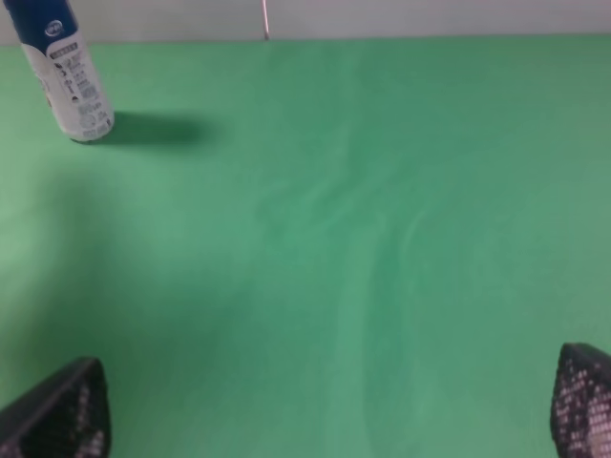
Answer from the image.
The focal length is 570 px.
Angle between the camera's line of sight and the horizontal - 49°
